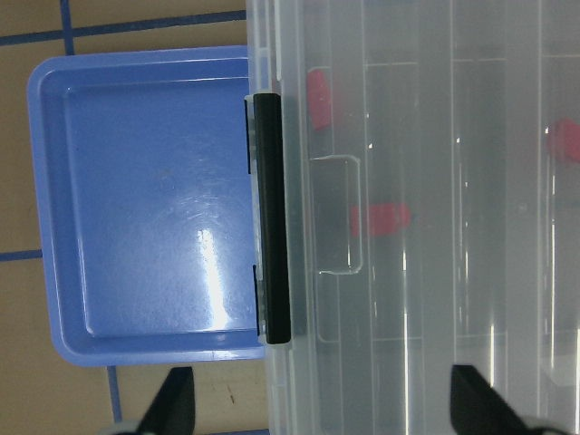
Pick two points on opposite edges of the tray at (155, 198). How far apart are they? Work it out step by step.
Real span: about 33.4 cm
Edges: (135, 53), (153, 363)
Span in the image = sqrt((153 - 135)^2 + (363 - 53)^2) = 311 px
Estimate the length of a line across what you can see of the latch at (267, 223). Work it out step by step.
Real span: about 17.7 cm
Edges: (262, 93), (273, 344)
Span in the image = sqrt((273 - 262)^2 + (344 - 93)^2) = 251 px
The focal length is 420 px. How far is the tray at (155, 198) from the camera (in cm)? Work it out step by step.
Depth = focal length * real span / span in the image = 420 * 33.4 / 311 = 45.1 cm
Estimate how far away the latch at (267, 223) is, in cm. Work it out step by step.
Depth = focal length * real span / span in the image = 420 * 17.7 / 251 = 29.6 cm
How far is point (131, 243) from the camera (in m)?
0.472
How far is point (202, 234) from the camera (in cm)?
47.1
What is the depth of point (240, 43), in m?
0.456
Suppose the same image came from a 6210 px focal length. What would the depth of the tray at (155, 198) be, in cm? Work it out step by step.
Depth = focal length * real span / span in the image = 6210 * 33.4 / 311 = 666.9 cm
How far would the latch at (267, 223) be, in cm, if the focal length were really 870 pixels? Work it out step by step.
Depth = focal length * real span / span in the image = 870 * 17.7 / 251 = 61.4 cm
